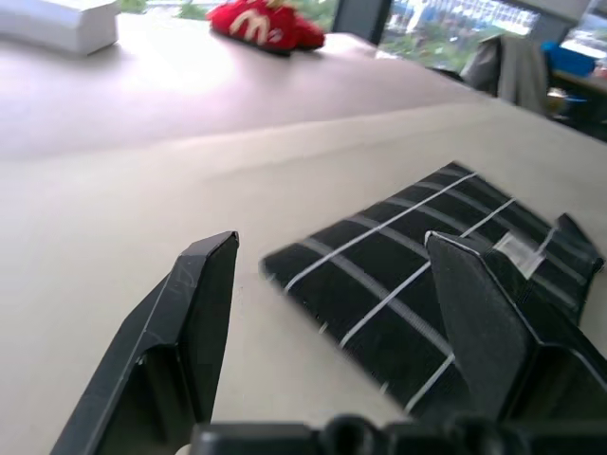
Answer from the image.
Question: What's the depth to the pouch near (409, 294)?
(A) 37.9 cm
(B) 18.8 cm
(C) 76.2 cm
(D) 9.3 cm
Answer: B

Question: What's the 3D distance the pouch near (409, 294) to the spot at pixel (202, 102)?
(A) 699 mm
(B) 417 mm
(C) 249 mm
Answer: C

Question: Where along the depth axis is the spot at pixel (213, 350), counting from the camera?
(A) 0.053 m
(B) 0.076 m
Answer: B

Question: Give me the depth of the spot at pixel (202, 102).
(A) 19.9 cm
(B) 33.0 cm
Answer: B

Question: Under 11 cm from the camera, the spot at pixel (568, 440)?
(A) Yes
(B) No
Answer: A

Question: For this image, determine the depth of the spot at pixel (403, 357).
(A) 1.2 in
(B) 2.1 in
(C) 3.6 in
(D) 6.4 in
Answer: D

